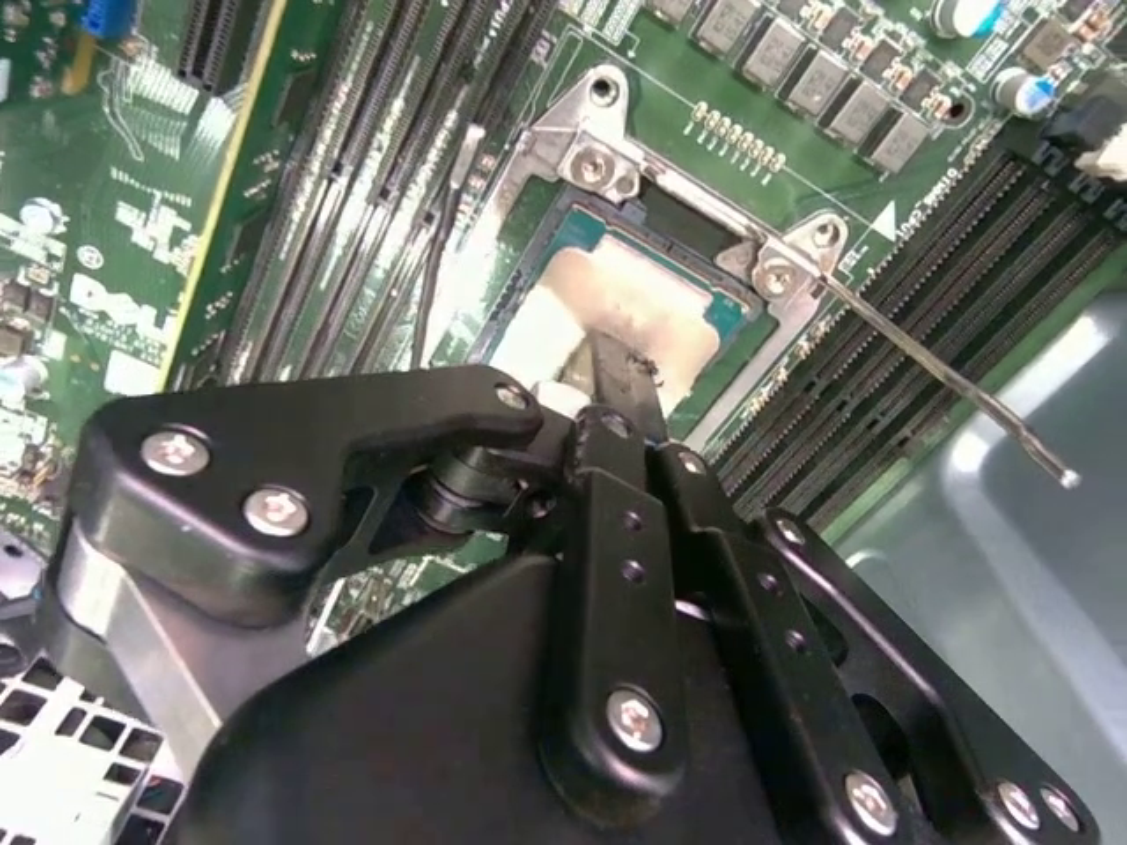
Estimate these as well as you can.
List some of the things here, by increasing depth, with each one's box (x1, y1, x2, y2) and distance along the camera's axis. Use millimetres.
1. metal lever: [815, 273, 1081, 489]; 106 mm
2. cylindrical capacitor: [993, 69, 1057, 120]; 129 mm
3. black memory slot: [254, 0, 430, 378]; 136 mm
4. black memory slot: [475, 0, 558, 134]; 139 mm
5. green motherboard: [0, 0, 1127, 547]; 151 mm
6. cylindrical capacitor: [19, 197, 67, 236]; 152 mm
7. green circuit board: [0, 0, 1122, 547]; 155 mm

